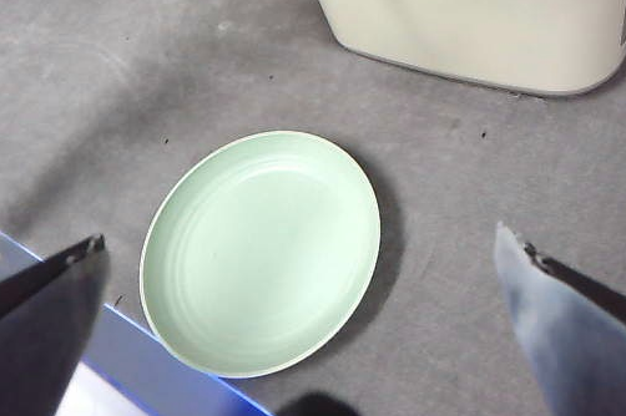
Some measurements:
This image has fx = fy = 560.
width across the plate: 0.196m.
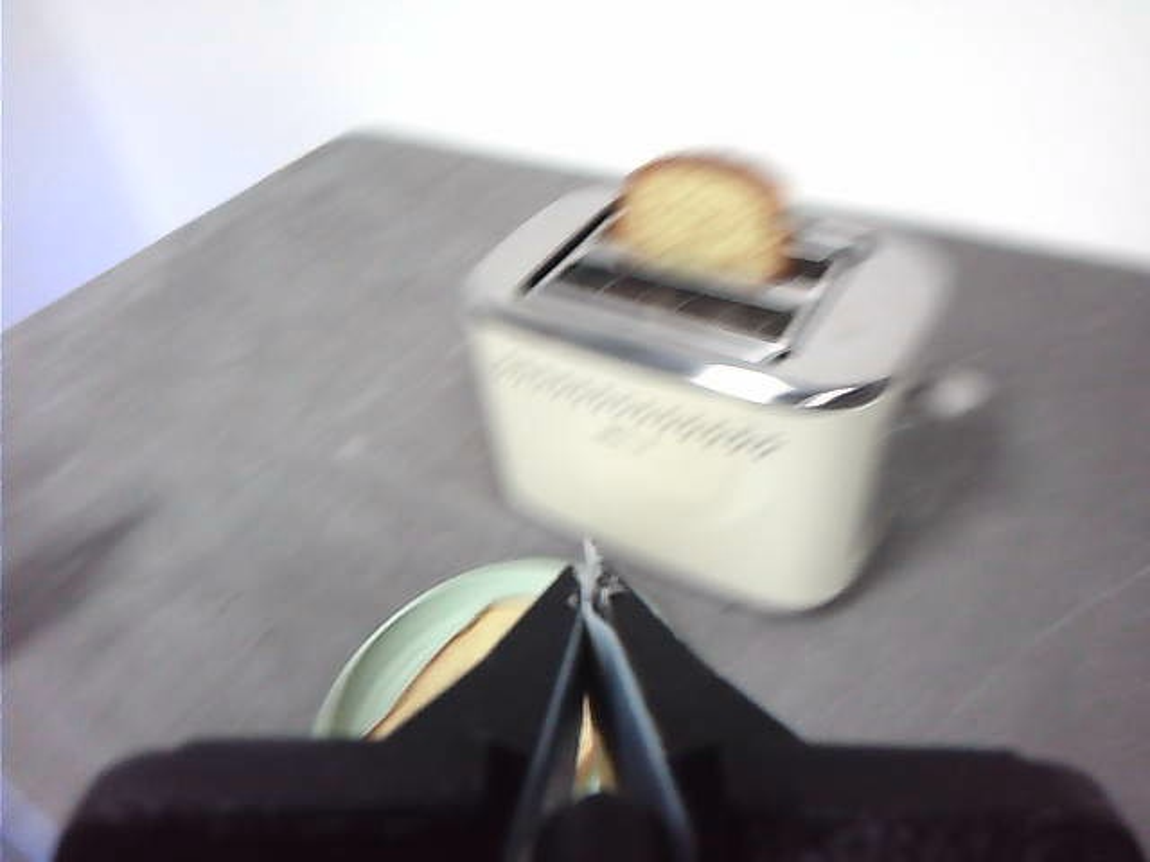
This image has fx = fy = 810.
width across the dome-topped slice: 0.067m.
